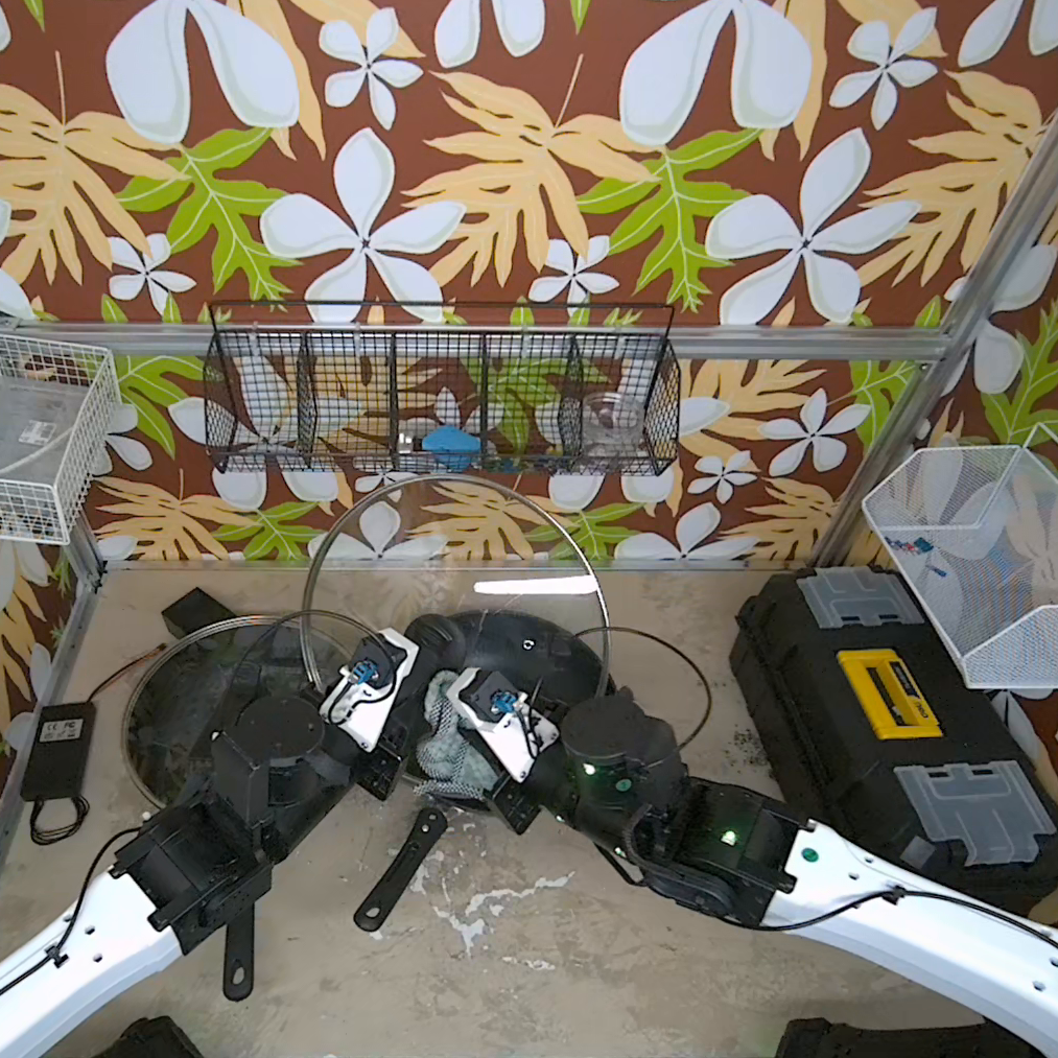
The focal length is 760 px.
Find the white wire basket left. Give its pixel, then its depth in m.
(8, 437), 0.874 m
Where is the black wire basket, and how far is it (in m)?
(399, 389), 0.990 m
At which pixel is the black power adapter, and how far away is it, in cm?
(57, 768), 99.8 cm
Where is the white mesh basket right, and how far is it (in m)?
(1033, 572), 0.835 m
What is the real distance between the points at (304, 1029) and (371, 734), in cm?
40.6
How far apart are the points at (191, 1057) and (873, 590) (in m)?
0.93
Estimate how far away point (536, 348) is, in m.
0.94
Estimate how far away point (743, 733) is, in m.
1.04
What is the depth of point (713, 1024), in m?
0.81
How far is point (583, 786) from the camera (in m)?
0.53
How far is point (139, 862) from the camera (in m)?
0.50
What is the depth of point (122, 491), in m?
1.16
